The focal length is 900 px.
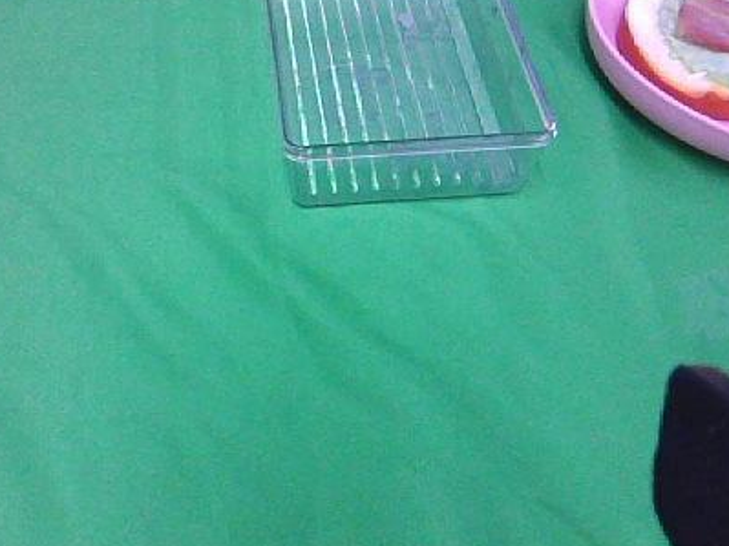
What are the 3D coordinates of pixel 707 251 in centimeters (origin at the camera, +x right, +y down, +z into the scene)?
(16.9, -1.2, 46.5)

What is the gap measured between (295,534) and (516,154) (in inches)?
8.22

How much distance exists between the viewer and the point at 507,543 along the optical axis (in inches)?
14.61

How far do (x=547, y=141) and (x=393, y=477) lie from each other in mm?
174

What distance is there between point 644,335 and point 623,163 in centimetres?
10.8

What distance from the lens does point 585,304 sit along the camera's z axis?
0.439 meters

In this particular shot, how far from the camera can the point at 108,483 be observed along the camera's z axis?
0.368 metres

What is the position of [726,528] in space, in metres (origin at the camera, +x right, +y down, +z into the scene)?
(0.042, 0.029, 0.112)

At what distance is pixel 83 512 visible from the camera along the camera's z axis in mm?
361

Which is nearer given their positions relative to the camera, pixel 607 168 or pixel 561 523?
pixel 561 523

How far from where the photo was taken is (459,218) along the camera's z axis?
0.463 meters

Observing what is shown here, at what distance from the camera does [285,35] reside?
1.750ft

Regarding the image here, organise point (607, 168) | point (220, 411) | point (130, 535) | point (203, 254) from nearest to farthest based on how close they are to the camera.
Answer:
point (130, 535) < point (220, 411) < point (203, 254) < point (607, 168)

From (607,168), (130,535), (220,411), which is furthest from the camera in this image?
(607,168)

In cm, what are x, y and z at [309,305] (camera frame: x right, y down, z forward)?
(-2.6, 1.5, 42.5)

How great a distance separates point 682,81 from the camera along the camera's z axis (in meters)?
0.498

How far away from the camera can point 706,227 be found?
1.553ft

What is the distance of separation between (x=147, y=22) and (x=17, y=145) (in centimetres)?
11.8

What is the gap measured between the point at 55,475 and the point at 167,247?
4.73 inches

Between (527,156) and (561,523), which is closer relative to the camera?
(561,523)

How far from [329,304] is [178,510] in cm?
11.6

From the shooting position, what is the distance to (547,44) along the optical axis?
547mm

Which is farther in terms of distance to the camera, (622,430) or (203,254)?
(203,254)
